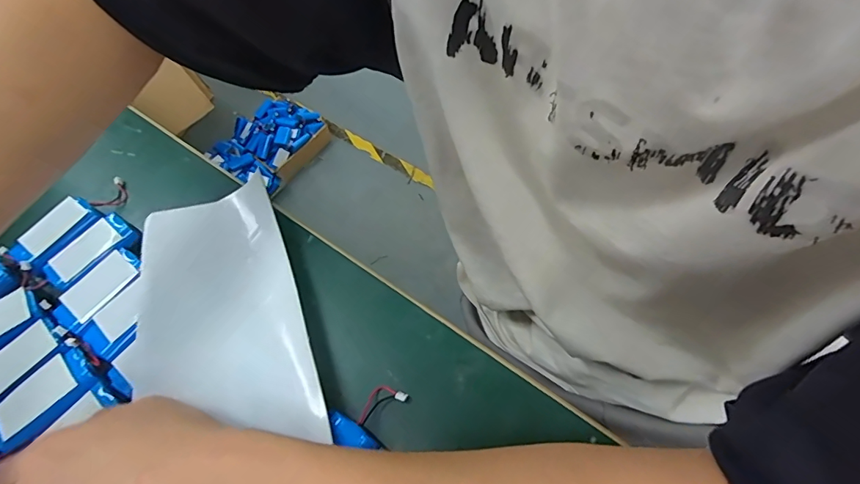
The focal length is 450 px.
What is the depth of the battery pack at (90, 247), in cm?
36.2
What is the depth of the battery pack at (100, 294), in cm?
34.4
